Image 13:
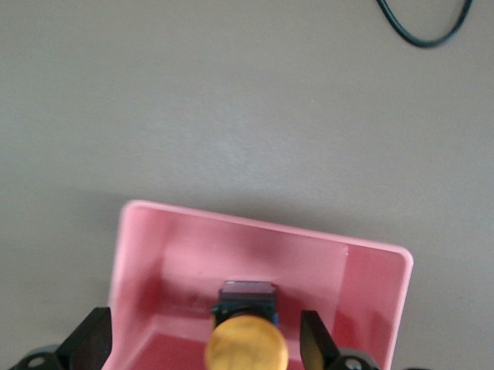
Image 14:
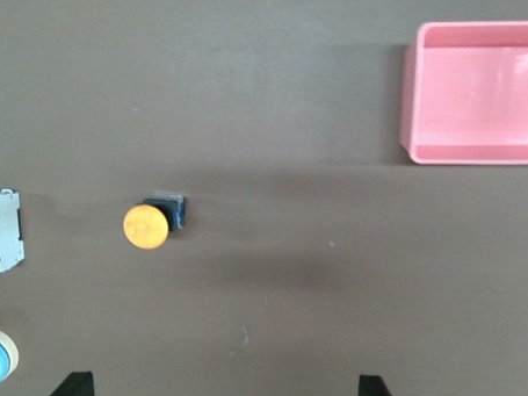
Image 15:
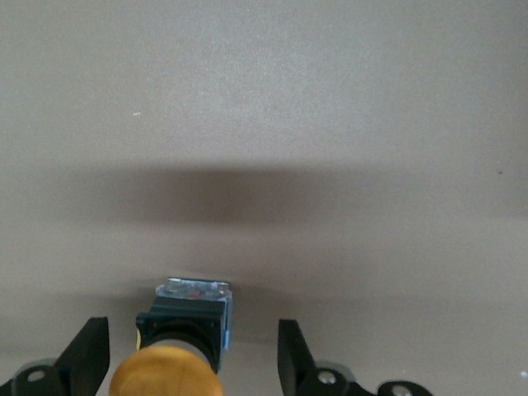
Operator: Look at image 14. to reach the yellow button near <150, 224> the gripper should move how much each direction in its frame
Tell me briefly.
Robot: 82 mm left, 33 mm up and 230 mm forward, gripper frame.
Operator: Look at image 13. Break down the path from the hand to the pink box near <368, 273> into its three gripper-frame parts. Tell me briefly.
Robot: Should be 95 mm right, 12 mm up and 31 mm forward.
